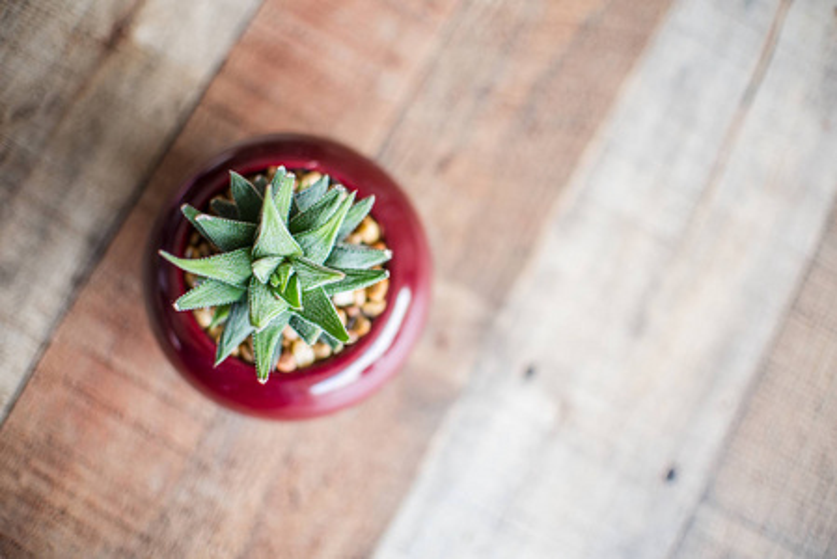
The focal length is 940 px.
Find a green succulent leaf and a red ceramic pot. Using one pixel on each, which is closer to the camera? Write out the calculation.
Green succulent leaf: pixel (217, 265), depth ≈ 29.6 cm
Red ceramic pot: pixel (325, 373), depth ≈ 34.7 cm
Comparison: 29.6 < 34.7
Closer to the camera: green succulent leaf
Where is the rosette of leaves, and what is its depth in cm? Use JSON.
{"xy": [278, 263], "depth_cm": 29.9}
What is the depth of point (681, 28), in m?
0.441
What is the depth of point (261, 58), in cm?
42.7
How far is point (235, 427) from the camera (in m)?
0.419
